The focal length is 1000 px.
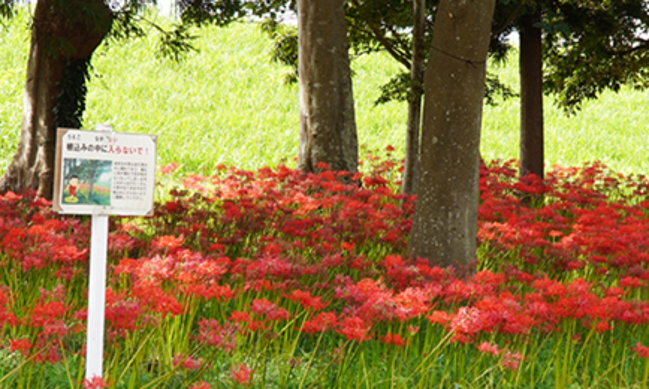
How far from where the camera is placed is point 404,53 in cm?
1549

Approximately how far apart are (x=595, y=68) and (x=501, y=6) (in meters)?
3.82

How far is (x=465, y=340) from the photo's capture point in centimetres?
541

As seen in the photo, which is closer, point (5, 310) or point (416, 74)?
point (5, 310)

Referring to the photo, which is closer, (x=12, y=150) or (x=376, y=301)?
(x=376, y=301)

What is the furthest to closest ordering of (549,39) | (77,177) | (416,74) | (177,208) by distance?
1. (549,39)
2. (416,74)
3. (177,208)
4. (77,177)

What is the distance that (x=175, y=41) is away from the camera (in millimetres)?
11235

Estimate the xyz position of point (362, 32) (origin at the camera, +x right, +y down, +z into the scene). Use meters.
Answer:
(0.51, -2.28, 14.44)

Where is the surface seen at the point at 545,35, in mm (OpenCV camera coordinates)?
(3137, -2292, 15209)

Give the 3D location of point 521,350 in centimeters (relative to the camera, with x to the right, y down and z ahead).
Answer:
(112, 90, 598)

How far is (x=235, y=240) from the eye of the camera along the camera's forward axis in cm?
768

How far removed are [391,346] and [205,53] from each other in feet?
85.3

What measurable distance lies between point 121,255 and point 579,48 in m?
10.6

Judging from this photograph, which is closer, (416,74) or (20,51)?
(416,74)

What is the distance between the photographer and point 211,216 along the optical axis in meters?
7.96

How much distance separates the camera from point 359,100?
2798 cm

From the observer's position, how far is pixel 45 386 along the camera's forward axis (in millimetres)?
4626

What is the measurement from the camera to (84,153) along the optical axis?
4.08 meters

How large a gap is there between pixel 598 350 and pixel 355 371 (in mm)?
1710

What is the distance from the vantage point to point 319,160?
12.0 meters

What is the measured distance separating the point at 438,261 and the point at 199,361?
315 cm

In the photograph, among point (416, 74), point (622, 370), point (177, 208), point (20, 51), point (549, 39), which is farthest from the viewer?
point (20, 51)

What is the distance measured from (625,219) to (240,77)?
1941 centimetres
